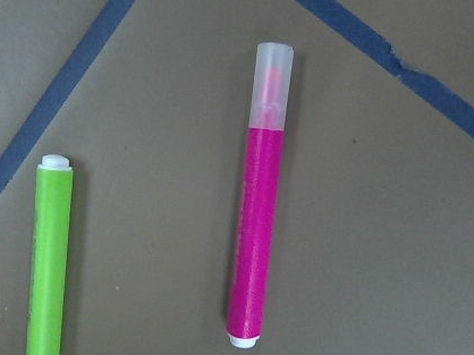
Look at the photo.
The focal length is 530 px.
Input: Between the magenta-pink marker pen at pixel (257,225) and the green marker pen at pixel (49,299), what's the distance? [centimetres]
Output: 10.1
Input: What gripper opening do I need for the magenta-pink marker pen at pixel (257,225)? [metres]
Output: 0.015
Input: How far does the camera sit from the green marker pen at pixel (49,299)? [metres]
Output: 0.239
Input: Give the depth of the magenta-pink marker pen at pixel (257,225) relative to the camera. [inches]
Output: 8.8
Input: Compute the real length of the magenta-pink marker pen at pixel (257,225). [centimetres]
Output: 13.1
